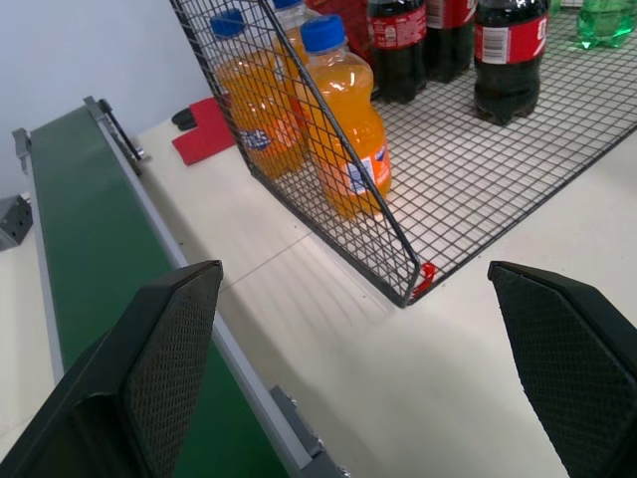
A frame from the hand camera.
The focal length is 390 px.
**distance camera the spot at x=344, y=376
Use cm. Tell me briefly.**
The camera sees the spot at x=344, y=376 at a depth of 25.5 centimetres.

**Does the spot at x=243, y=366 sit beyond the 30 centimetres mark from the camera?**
no

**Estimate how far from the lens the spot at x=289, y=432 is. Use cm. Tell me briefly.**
Relative to the camera, the spot at x=289, y=432 sits at a depth of 16.4 centimetres.

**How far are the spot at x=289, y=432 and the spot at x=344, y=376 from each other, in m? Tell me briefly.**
The Euclidean distance from the spot at x=289, y=432 to the spot at x=344, y=376 measures 0.096 metres.

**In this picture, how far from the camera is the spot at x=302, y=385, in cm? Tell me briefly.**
The range from the camera to the spot at x=302, y=385 is 25.8 centimetres.

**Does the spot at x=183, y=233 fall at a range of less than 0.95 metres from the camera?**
yes

